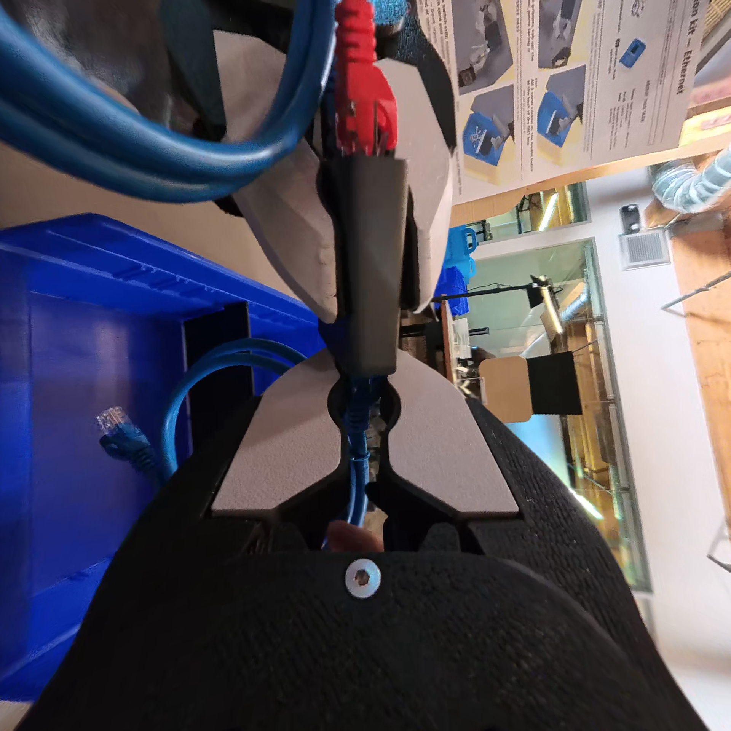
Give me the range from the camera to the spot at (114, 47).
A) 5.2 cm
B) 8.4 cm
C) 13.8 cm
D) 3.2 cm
C
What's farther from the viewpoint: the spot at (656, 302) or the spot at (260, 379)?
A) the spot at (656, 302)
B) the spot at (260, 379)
A
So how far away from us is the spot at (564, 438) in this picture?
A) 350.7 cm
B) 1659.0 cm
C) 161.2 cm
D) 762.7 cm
A
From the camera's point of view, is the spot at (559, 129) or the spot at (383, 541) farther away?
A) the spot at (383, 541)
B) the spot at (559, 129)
B
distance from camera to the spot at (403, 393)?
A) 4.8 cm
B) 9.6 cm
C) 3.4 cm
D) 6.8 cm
B
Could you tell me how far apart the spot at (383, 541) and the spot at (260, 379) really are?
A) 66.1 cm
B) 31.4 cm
B
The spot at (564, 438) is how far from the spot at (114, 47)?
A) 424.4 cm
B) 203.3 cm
A
